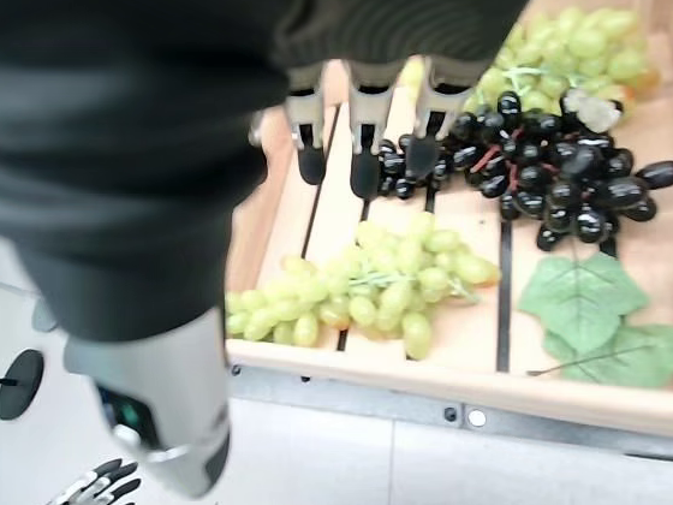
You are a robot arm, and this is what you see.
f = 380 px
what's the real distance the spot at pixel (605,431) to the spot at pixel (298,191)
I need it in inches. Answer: roughly 14.3 in
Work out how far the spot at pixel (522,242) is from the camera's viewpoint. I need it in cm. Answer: roughly 30.8 cm
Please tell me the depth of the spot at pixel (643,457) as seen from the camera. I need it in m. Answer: roughly 0.246 m
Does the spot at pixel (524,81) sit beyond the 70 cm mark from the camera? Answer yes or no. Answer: no
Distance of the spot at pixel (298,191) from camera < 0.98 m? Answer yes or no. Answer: yes
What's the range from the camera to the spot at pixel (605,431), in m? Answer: roughly 0.256 m
